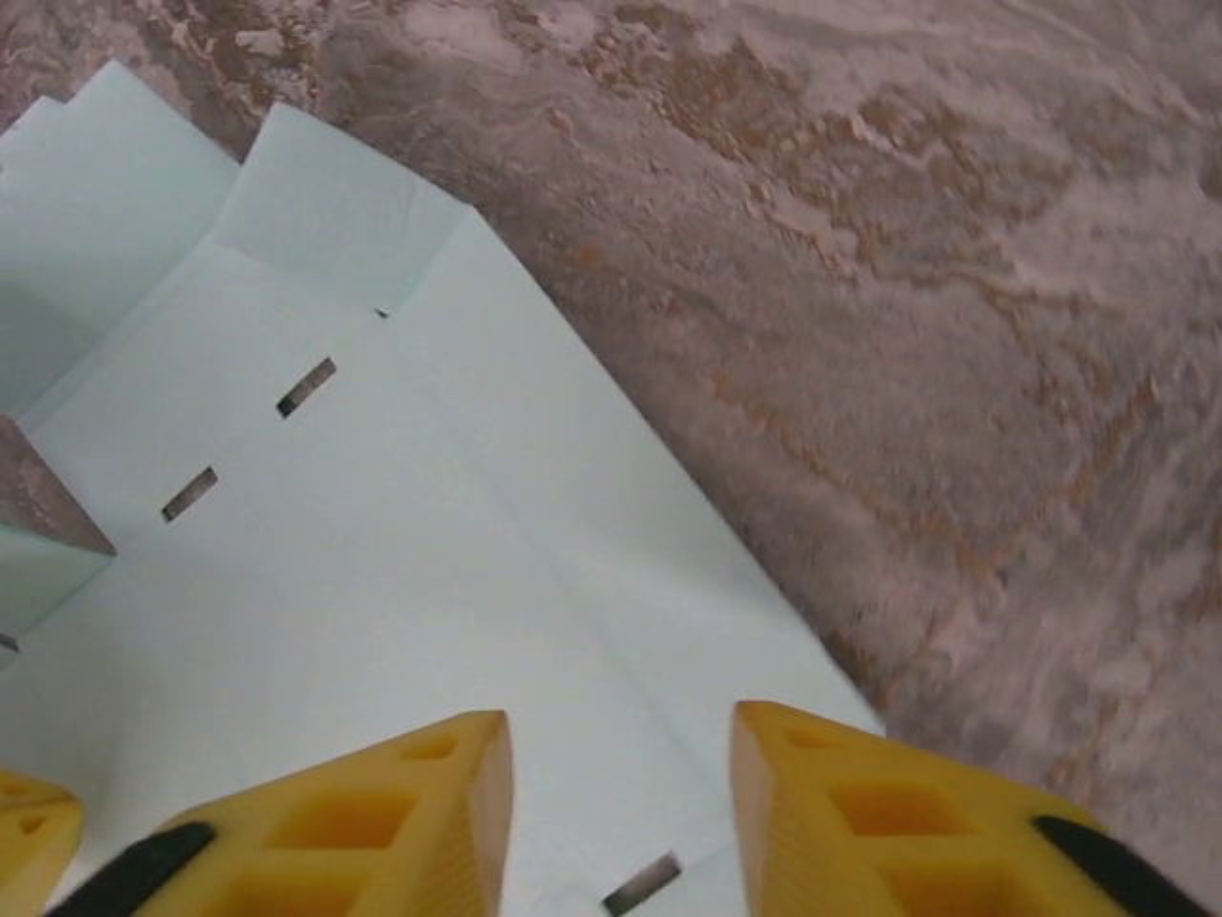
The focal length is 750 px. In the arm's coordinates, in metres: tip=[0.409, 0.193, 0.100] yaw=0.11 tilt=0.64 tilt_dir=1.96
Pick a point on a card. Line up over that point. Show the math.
Card: at (380, 574)
Going straight down, the gripper lands at: (691, 671)
Offset right in the picture ≈ -0.078 m
Offset up in the picture ≈ 0.024 m
Picture right, in the arm's axes = (cos(yaw), sin(yaw)) = (cos(0.11), sin(0.11)) = (0.994, 0.110)
Picture up, in the arm's axes = (-sin(yaw), cos(yaw)) = (-0.110, 0.994)
Move = offset right * picture right + offset up * picture up = -0.078 * (0.994, 0.110) + 0.024 * (-0.110, 0.994) = (-0.080, 0.015) m
Goal = tip + move = (0.409, 0.193) + (-0.080, 0.015) = (0.329, 0.208) m
Length of the move = sqrt((-0.080)^2 + 0.015^2) = 0.081 m
Already lined up (within 0.02 m)? 0.081 >= 0.02, so no
